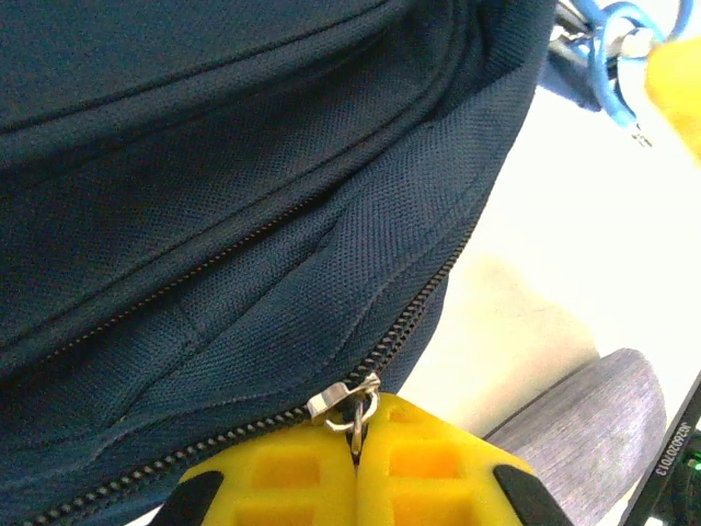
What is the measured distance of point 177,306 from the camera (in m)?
0.091

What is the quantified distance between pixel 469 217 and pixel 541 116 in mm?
180

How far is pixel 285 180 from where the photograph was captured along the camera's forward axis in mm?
100

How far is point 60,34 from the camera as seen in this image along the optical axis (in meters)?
0.081

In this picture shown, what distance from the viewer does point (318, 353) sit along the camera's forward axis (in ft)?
0.255

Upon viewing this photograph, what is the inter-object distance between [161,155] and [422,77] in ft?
0.251

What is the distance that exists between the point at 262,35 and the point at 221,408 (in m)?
0.078

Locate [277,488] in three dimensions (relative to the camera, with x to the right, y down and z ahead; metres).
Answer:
(-0.011, 0.032, 0.061)

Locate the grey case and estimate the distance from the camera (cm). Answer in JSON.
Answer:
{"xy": [586, 421], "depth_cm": 21.2}

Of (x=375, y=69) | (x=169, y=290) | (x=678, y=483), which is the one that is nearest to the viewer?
(x=169, y=290)

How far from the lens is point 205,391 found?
7.9cm

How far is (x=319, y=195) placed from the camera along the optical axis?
0.104 metres

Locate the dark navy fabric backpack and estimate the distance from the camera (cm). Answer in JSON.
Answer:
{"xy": [220, 164], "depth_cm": 9.5}

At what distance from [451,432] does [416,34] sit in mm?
111

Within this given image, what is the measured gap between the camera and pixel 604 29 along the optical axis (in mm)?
233

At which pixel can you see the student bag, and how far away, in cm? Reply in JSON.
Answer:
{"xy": [242, 219], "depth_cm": 9.5}

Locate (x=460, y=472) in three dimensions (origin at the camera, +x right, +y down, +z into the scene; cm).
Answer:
(1.6, 3.2, 6.4)

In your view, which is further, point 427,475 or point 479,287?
point 479,287

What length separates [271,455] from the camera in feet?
0.228

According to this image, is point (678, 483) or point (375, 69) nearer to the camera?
point (375, 69)
